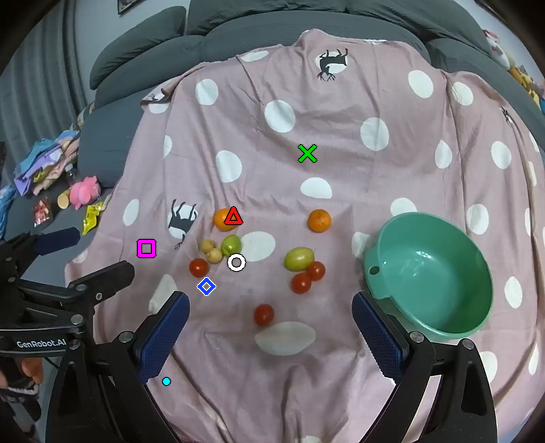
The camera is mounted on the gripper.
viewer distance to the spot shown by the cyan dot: 6.9 in
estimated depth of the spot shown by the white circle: 13.3 in
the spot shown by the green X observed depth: 15.8 in
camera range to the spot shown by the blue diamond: 11.9 in
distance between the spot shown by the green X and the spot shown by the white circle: 10.0 in
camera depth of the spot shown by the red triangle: 14.9 in
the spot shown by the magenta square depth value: 14.0 in
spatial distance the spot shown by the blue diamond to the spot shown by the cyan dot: 6.2 in
